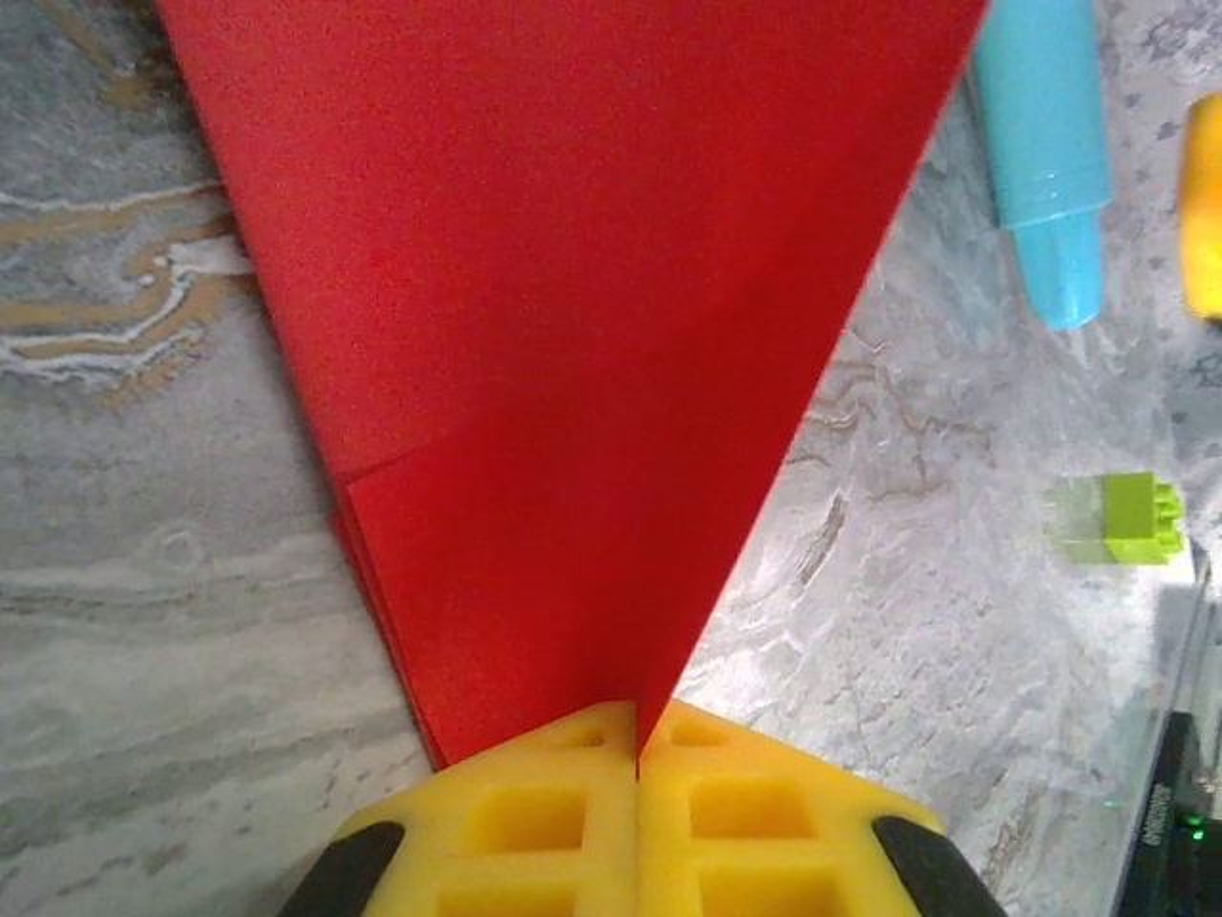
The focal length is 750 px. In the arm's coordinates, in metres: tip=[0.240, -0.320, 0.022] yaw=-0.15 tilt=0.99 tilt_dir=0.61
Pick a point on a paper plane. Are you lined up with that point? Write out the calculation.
Paper plane: at (573, 344)
Spot straight below the gripper: (583, 732)
Offset right in the picture: about -0.016 m
Offset up in the picture: about 0.046 m
Picture right, in the arm's axes = (cos(yaw), sin(yaw)) = (cos(-0.15), sin(-0.15)) = (0.989, -0.149)
Picture up, in the arm's axes = (-sin(yaw), cos(yaw)) = (0.149, 0.989)
Move = offset right * picture right + offset up * picture up = -0.016 * (0.989, -0.149) + 0.046 * (0.149, 0.989) = (-0.009, 0.048) m
New position = tip + move = (0.240, -0.320) + (-0.009, 0.048) = (0.231, -0.272) m
Distance to move = sqrt((-0.009)^2 + 0.048^2) = 0.049 m
Lined up (within 0.02 m)? 0.049 >= 0.02, so no
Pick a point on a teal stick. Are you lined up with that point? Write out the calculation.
Teal stick: at (1047, 153)
Spot straight below the gripper: (583, 732)
Offset right in the picture: about 0.166 m
Offset up in the picture: about 0.147 m
Picture right, in the arm's axes = (cos(yaw), sin(yaw)) = (cos(-0.15), sin(-0.15)) = (0.989, -0.149)
Picture up, in the arm's axes = (-sin(yaw), cos(yaw)) = (0.149, 0.989)
Move = offset right * picture right + offset up * picture up = 0.166 * (0.989, -0.149) + 0.147 * (0.149, 0.989) = (0.186, 0.121) m
New position = tip + move = (0.240, -0.320) + (0.186, 0.121) = (0.426, -0.199) m
Distance to move = sqrt(0.186^2 + 0.121^2) = 0.222 m
Lined up (within 0.02 m)? 0.222 >= 0.02, so no
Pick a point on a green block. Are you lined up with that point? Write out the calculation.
Green block: at (1117, 516)
Spot straight below the gripper: (583, 732)
Offset right in the picture: about 0.308 m
Offset up in the picture: about 0.049 m
Picture right, in the arm's axes = (cos(yaw), sin(yaw)) = (cos(-0.15), sin(-0.15)) = (0.989, -0.149)
Picture up, in the arm's axes = (-sin(yaw), cos(yaw)) = (0.149, 0.989)
Move = offset right * picture right + offset up * picture up = 0.308 * (0.989, -0.149) + 0.049 * (0.149, 0.989) = (0.312, 0.003) m
New position = tip + move = (0.240, -0.320) + (0.312, 0.003) = (0.552, -0.317) m
Distance to move = sqrt(0.312^2 + 0.003^2) = 0.312 m
Lined up (within 0.02 m)? 0.312 >= 0.02, so no
